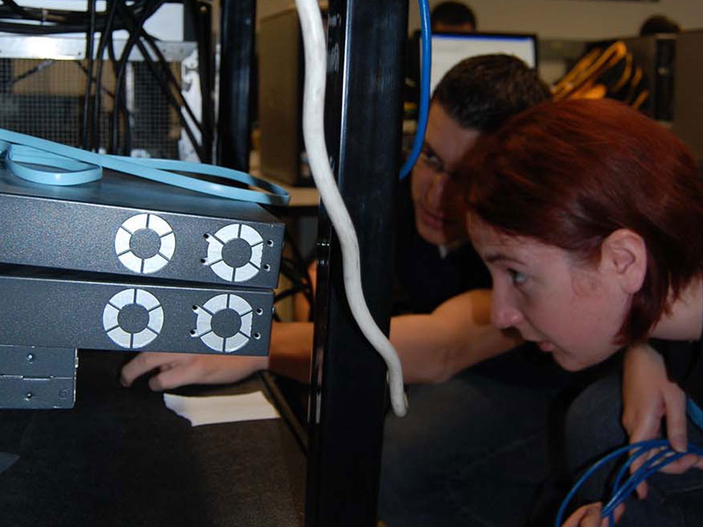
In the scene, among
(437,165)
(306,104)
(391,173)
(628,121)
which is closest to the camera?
(306,104)

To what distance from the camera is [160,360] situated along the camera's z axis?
782mm

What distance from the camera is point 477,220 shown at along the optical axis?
0.94 metres

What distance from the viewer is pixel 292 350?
935 mm

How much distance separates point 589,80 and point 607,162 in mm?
1856

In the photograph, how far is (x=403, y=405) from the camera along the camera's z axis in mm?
467

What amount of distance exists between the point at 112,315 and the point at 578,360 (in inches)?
25.6

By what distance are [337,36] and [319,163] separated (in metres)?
0.09

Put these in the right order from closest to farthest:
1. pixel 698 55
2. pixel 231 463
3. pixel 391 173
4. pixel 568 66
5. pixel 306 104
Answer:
pixel 306 104 < pixel 391 173 < pixel 231 463 < pixel 698 55 < pixel 568 66

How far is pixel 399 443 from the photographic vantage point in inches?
55.9

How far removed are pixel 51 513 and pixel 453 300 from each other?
918 mm

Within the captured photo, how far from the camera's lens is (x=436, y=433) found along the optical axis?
140 cm

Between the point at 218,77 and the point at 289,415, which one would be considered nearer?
the point at 289,415

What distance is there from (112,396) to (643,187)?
571 mm

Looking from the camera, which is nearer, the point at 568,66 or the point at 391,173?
the point at 391,173

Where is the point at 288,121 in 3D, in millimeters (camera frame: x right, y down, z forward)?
(-163, -364, 2065)

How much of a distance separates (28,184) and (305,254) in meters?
2.14

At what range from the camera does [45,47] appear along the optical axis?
3.06ft

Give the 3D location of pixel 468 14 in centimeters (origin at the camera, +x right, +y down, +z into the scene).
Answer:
(50, -106, 344)

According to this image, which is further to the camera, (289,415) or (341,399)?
(289,415)

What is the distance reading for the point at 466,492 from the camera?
139 centimetres

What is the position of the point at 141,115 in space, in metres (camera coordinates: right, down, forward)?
(-0.27, -0.19, 1.01)

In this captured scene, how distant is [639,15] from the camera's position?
4537mm
